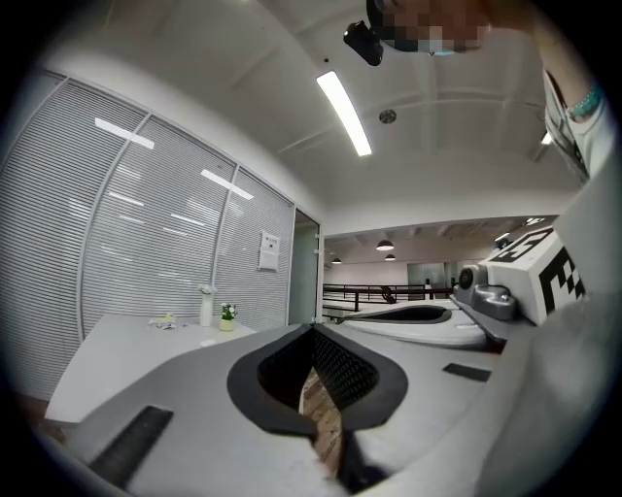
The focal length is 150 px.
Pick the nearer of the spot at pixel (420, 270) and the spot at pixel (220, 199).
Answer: the spot at pixel (220, 199)
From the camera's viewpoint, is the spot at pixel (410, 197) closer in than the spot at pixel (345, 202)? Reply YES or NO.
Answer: YES
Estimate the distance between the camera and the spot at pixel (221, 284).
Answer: 133 centimeters
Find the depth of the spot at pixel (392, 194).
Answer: 265 centimeters
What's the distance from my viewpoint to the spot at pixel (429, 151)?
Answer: 216 centimeters
